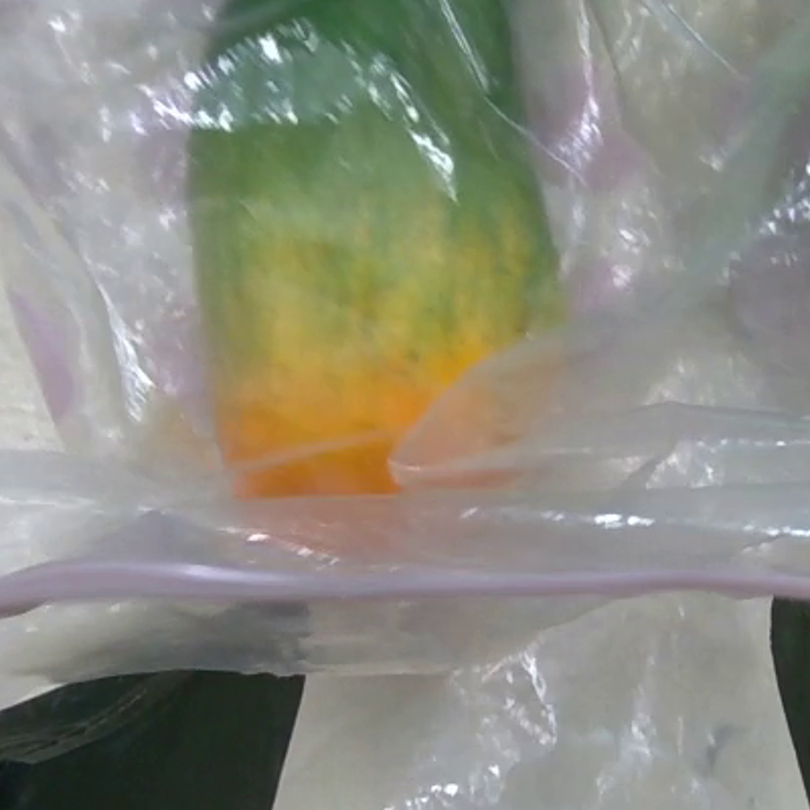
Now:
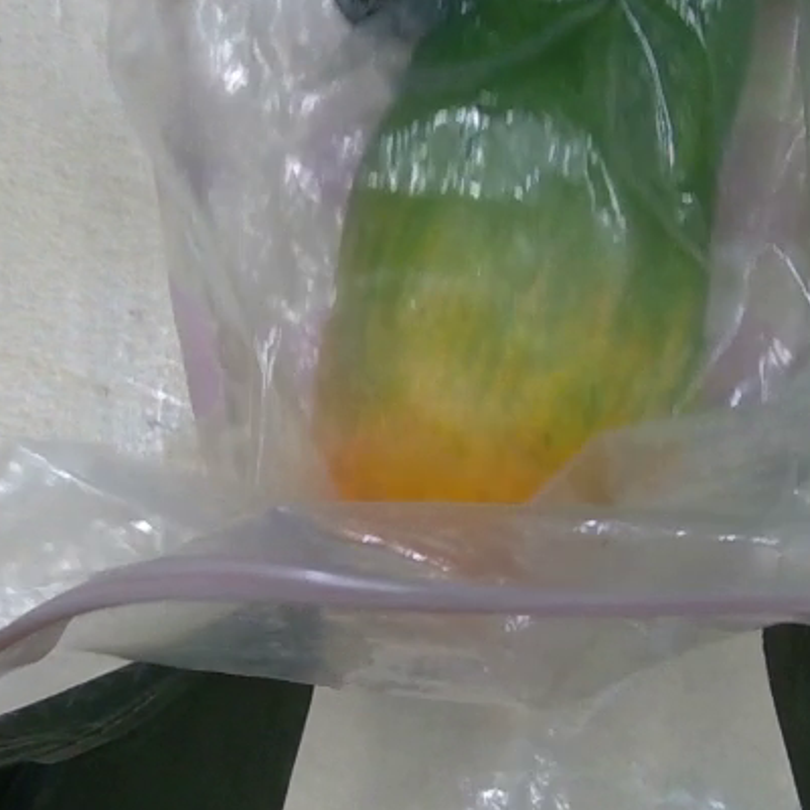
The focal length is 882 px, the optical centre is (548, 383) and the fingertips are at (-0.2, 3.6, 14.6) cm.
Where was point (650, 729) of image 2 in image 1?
[562, 672]
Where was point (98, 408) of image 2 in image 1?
out of view
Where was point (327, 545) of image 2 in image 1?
[210, 543]
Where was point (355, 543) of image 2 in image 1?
[239, 542]
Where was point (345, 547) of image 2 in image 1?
[229, 545]
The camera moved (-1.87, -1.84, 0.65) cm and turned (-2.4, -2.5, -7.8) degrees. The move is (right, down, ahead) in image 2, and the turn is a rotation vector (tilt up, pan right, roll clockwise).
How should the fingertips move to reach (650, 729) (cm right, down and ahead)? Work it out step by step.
Match in image 1: (562, 672)
Lens distortion: small
Corrected for the turn = (562, 672) rotated by (2.4, 2.5, 7.8) degrees = (564, 634)
Parallax in y = 634 - 729 = -95 px
Pixels from centre = 634 - 383 = 251 px
Depth = (focal length * move down - pixels from centre * move ahead) / parallax = (882 * (-1.84) - 251 * 0.65) / (-95) = (-1622.88 - 163.15) / (-95) = -1786.03 / (-95) = 18.8 cm
Right of the camera = (x - centre x) * depth / focal length = (650 - 548) * 18.8 / 882 = 2.2 cm
Down from the camera = (y - centre y) * depth / focal length = (729 - 383) * 18.8 / 882 = 7.4 cm
Offset = (right, down, depth) - fingertips = (2.2, 7.4, 18.8) - (-0.2, 3.6, 14.6) = (2.4, 3.8, 4.2) cm
Is that point where the fingertips would close? no
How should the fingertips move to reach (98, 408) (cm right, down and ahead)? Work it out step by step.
Match in image 1: out of view, so can't triangulate
Depth by eye: about 17.2 cm
Right of the camera = (x - centre x) * depth / focal length = (98 - 548) * 17.2 / 882 = -8.8 cm
Down from the camera = (y - centre y) * depth / focal length = (408 - 383) * 17.2 / 882 = 0.5 cm
Offset = (right, down, depth) - fingertips = (-8.8, 0.5, 17.2) - (-0.2, 3.6, 14.6) = (-8.6, -3.1, 2.6) cm
Is that point where the fingertips would close? no
